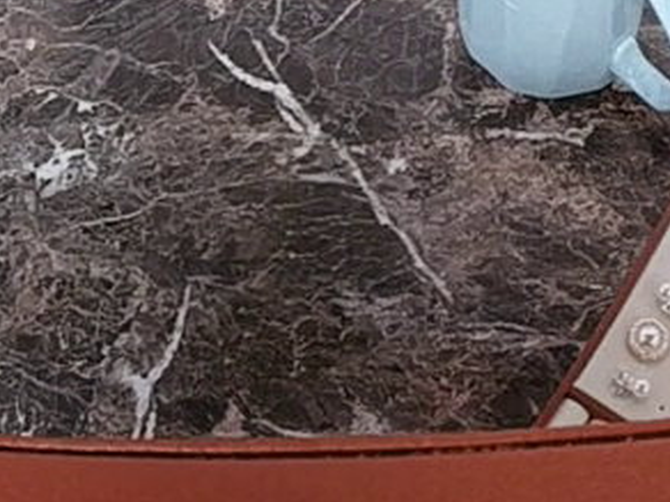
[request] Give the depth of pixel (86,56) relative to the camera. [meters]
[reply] Its depth is about 0.378 meters.
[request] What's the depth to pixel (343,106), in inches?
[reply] About 13.5 inches.
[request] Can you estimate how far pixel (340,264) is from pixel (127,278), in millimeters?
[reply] Around 92 millimeters.
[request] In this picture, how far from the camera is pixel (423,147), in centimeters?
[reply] 32.9 centimeters, roughly.
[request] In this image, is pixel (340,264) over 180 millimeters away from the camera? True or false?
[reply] true
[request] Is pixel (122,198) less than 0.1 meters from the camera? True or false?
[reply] false
